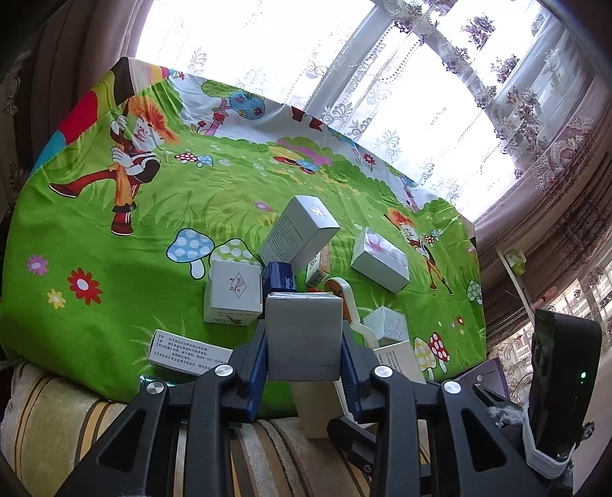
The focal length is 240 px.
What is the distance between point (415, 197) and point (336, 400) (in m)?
0.72

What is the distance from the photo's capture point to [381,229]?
0.46 m

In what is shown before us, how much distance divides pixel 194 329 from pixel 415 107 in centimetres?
83.7

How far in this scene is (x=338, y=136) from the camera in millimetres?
597

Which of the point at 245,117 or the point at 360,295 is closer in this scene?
the point at 360,295

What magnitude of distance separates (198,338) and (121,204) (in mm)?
178

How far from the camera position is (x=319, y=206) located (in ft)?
0.72

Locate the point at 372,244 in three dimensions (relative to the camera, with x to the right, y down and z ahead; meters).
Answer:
(0.102, -0.029, 0.330)

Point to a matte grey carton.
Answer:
[304,337]

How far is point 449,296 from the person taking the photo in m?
0.45

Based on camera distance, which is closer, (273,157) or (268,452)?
(268,452)

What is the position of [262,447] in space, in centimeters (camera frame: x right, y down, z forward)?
(-2.6, 12.1, 12.0)

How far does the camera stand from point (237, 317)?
0.589ft

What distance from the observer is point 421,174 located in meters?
0.77

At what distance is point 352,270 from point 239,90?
0.51 meters

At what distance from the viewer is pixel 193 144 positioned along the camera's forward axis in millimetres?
339

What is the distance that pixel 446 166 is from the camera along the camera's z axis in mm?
759

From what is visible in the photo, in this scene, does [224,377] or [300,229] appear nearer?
[224,377]
